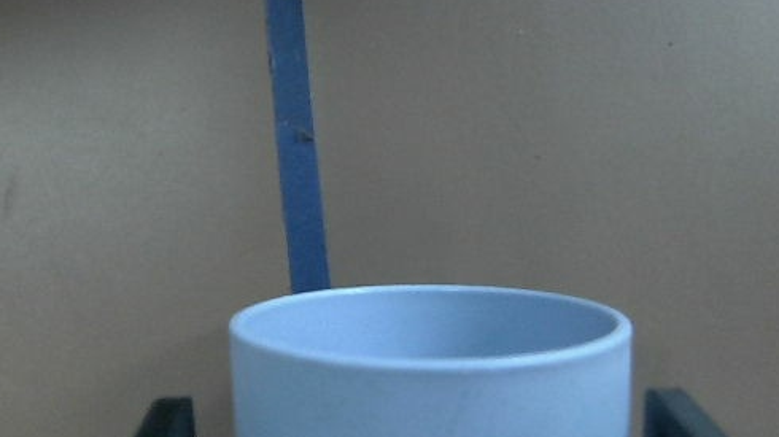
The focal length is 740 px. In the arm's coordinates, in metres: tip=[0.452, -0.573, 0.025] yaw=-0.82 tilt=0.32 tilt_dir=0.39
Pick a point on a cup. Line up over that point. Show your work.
Cup: pixel (431, 396)
Going straight down, the gripper lands at: (414, 411)
Offset right in the image ≈ -0.001 m
Offset up in the image ≈ 0.006 m
Image right, in the arm's axes = (cos(yaw), sin(yaw)) = (cos(-0.82), sin(-0.82)) = (0.682, -0.731)
Image up, in the arm's axes = (-sin(yaw), cos(yaw)) = (0.731, 0.682)
Move = offset right · image right + offset up · image up = -0.001 · (0.682, -0.731) + 0.006 · (0.731, 0.682) = (0.004, 0.005) m
New position = tip + move = (0.452, -0.573) + (0.004, 0.005) = (0.456, -0.568) m
Length of the move = √(0.004² + 0.005²) = 0.006 m
Already lined up (within 0.02 m)? 0.006 < 0.02, so yes
